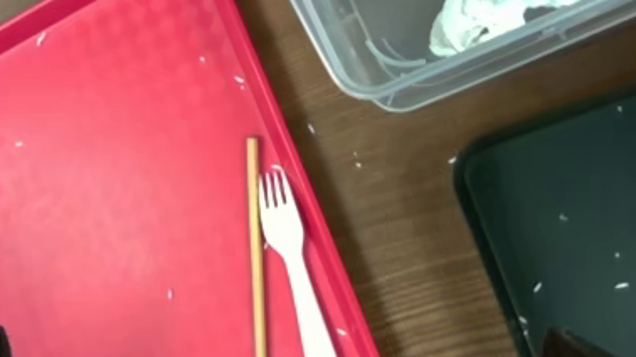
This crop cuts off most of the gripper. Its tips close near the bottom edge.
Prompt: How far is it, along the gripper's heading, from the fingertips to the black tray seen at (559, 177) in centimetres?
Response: 21.5 cm

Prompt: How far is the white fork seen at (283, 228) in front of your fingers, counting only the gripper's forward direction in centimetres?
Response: 22.9 cm

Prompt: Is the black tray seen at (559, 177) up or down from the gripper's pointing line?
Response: down

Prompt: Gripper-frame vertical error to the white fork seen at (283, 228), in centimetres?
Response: down: 12.0 cm

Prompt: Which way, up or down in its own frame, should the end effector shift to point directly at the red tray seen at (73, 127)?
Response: down

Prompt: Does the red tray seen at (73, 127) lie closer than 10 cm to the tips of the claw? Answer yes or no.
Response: no

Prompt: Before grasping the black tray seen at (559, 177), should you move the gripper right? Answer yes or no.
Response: yes

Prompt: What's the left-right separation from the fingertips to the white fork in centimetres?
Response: right: 0.6 cm

